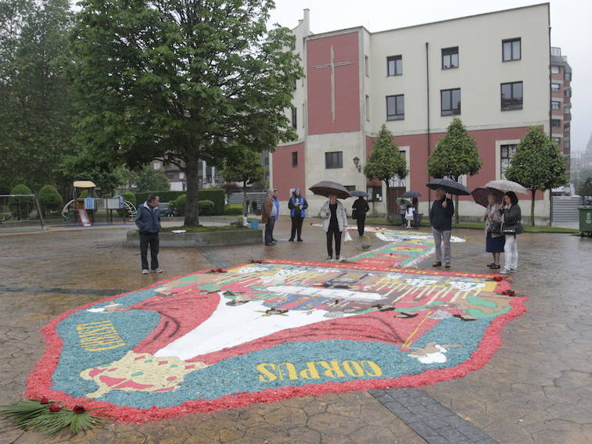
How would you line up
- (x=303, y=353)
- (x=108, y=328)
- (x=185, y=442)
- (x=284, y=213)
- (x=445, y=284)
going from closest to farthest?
(x=185, y=442), (x=303, y=353), (x=108, y=328), (x=445, y=284), (x=284, y=213)

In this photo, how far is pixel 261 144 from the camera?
17335 mm

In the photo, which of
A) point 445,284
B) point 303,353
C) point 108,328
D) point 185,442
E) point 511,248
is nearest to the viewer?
point 185,442

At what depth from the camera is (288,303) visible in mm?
6990

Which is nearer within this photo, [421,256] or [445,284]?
[445,284]

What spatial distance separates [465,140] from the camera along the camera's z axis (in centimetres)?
2617

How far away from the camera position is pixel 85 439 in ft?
10.7

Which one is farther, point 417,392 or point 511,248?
point 511,248

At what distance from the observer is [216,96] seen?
14494 millimetres

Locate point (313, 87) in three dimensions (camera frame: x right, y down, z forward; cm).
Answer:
(122, -941, 3442)

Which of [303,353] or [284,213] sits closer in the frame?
[303,353]

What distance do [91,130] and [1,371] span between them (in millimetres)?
12129

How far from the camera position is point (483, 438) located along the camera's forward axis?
3.15 metres

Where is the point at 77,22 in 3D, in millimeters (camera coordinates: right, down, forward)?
(-7020, -6410, 15941)

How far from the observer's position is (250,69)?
1562 cm

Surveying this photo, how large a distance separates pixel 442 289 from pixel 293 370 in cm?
438

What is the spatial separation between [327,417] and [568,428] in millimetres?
1636

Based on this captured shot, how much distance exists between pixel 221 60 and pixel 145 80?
2.46 metres

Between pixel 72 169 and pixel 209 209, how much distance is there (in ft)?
67.5

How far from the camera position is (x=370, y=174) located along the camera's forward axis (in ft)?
95.6

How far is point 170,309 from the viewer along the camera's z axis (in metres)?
6.80

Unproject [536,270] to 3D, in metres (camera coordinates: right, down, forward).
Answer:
(5.03, 1.02, 10.14)

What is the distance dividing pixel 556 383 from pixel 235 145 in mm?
14380
